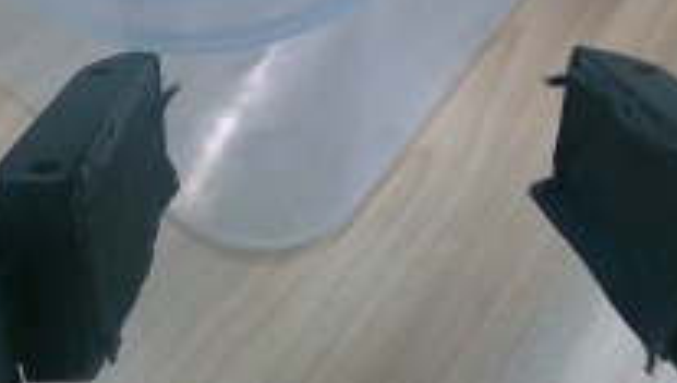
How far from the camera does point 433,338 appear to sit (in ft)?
0.555

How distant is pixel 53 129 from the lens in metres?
0.082

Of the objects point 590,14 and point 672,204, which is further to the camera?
point 590,14

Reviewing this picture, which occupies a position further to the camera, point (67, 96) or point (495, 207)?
point (495, 207)

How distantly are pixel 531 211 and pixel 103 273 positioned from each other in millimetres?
127

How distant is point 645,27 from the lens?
0.206 metres

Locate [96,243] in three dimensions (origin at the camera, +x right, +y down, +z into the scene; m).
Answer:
(-0.027, 0.006, 0.078)

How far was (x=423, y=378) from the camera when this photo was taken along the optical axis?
16.6 cm

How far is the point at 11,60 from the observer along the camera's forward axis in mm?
185

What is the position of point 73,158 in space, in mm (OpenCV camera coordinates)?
(-29, -4, 76)

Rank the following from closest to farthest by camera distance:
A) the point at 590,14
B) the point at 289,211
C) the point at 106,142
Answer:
1. the point at 106,142
2. the point at 289,211
3. the point at 590,14

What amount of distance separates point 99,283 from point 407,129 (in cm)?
12.3

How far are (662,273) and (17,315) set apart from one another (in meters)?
0.074

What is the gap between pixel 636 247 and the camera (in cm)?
9.1

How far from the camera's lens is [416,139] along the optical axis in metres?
0.190

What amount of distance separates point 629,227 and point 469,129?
0.334ft

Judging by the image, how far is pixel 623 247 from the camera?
0.307ft

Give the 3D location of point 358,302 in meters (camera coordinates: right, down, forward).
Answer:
(0.004, 0.026, 0.172)

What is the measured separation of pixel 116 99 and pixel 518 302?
0.116 m

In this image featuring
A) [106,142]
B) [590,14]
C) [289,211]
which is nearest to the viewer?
[106,142]

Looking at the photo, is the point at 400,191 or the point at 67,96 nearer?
the point at 67,96

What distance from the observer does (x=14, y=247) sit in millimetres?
76
